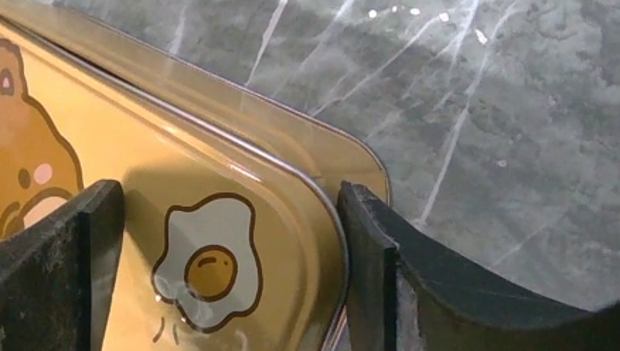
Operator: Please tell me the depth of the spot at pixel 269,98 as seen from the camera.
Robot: 21 centimeters
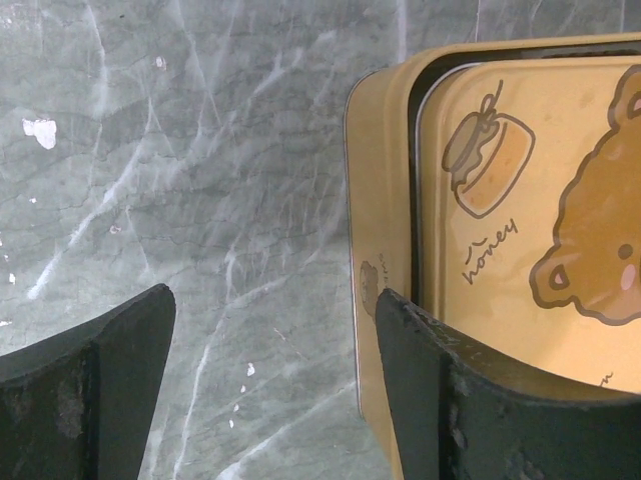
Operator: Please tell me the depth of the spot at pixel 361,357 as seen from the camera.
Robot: 21 centimeters
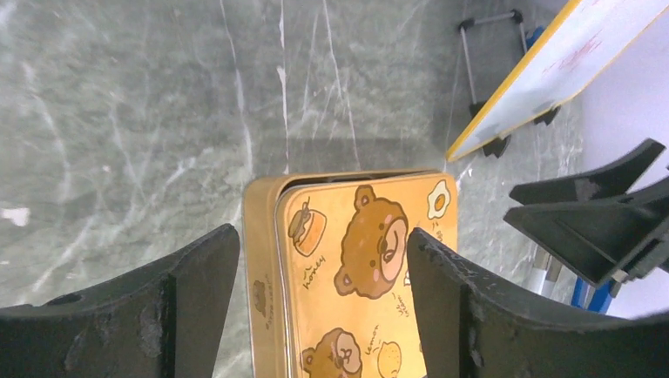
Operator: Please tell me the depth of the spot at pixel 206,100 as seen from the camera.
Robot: 28 centimeters
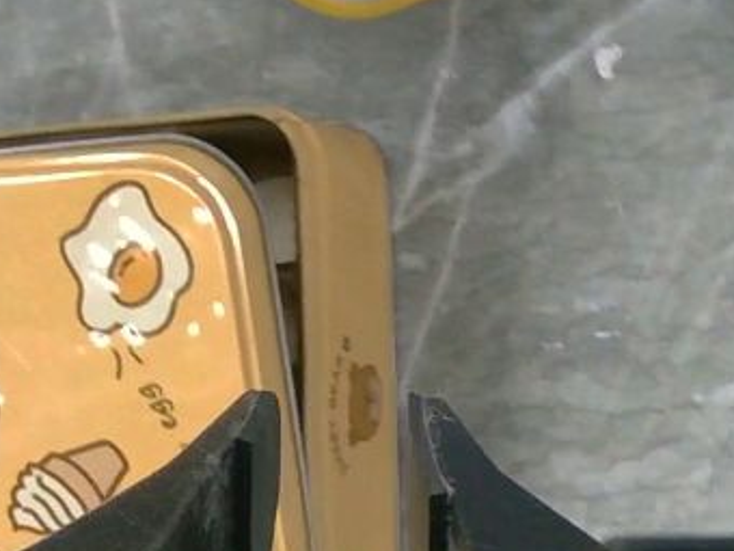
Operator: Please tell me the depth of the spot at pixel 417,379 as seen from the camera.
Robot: 31 centimeters
